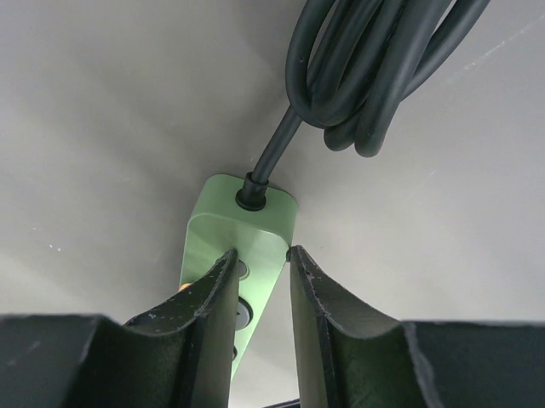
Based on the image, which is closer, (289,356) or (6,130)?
(6,130)

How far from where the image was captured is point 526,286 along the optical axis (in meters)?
0.177

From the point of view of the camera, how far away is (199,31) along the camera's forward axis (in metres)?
0.115

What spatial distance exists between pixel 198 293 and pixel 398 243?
0.372ft

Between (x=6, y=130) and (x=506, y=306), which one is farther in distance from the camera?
(x=506, y=306)

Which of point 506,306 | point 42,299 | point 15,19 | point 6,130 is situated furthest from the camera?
point 42,299

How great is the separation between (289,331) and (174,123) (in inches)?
6.42

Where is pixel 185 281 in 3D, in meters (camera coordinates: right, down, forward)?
(-0.043, 0.037, 0.163)

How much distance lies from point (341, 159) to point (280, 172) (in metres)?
0.027

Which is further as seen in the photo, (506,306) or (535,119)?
(506,306)

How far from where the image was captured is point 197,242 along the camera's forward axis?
0.472 ft

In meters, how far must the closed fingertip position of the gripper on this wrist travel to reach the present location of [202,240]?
0.028

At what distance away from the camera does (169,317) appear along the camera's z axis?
7.2 centimetres

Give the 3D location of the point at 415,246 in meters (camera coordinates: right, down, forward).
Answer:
(0.072, 0.020, 0.167)

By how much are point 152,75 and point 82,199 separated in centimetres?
8.5

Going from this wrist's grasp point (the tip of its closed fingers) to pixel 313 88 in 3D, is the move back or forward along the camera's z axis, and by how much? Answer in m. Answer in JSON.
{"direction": "back", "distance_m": 0.048}

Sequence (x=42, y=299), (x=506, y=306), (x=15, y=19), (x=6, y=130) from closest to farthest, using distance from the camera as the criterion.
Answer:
(x=15, y=19), (x=6, y=130), (x=506, y=306), (x=42, y=299)

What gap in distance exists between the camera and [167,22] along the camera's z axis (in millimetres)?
114

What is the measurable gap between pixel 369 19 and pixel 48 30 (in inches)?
4.46

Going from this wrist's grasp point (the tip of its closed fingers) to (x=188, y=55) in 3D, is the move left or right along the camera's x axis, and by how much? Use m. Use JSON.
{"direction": "left", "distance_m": 0.027}

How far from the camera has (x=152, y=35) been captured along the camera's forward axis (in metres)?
0.117

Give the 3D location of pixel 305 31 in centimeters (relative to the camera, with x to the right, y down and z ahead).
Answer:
(0.9, -4.9, 9.3)

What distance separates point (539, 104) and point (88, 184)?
0.195 metres

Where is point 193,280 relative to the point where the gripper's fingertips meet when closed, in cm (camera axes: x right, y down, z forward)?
(-3.4, 1.6, 1.2)

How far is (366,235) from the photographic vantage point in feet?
0.546

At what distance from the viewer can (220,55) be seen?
4.68 inches

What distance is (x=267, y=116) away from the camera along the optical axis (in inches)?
5.19
